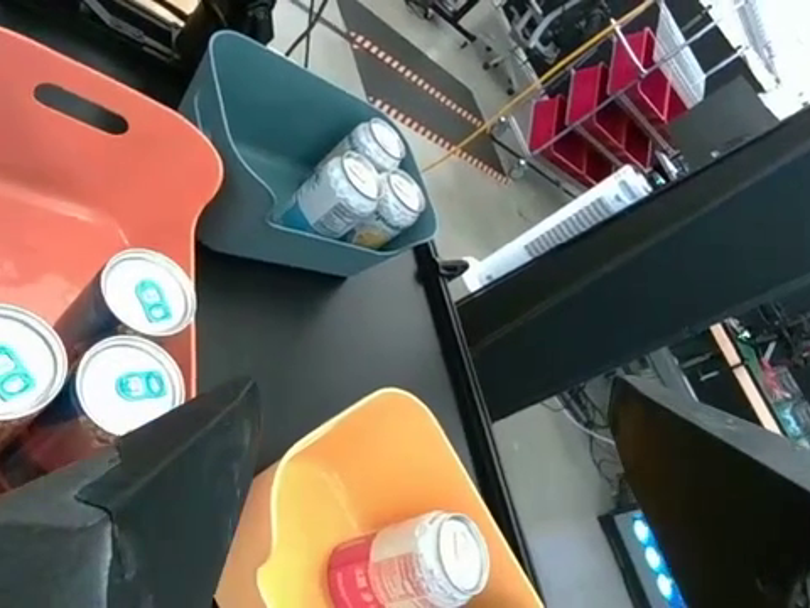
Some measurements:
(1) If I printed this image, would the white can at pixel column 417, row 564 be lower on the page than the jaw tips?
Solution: Yep
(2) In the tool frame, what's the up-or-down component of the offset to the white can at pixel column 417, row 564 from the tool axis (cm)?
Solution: down: 24.2
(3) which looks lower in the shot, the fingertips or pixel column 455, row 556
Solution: Pixel column 455, row 556
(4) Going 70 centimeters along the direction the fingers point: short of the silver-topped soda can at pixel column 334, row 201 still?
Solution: Nope
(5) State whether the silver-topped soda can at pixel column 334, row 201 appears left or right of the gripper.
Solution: left
